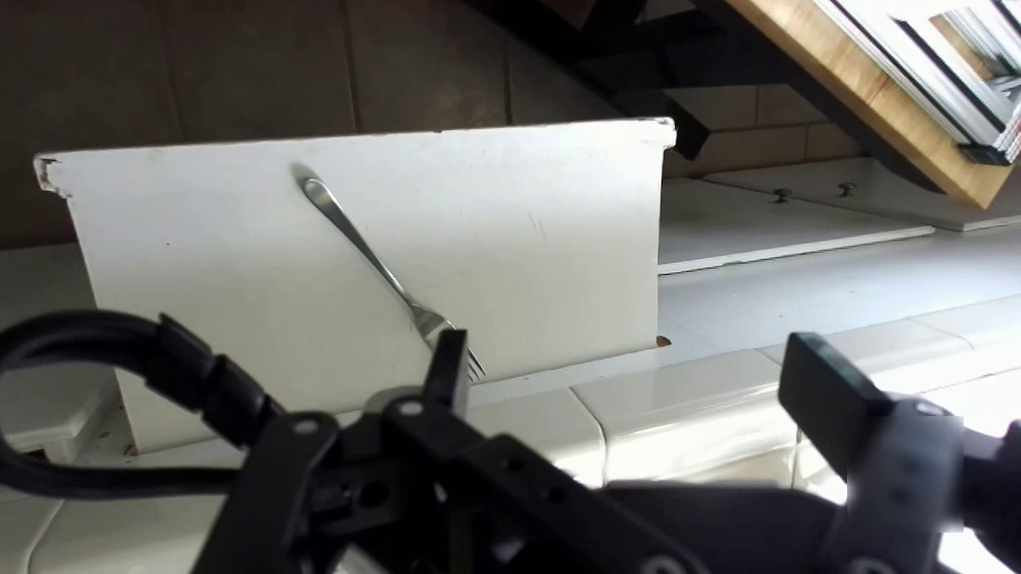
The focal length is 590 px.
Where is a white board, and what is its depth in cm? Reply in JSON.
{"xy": [505, 214], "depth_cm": 41.4}
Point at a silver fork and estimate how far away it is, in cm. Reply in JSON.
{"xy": [328, 206], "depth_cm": 37.2}
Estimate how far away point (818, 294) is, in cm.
59.5
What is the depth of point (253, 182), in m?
0.36
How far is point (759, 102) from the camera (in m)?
1.35
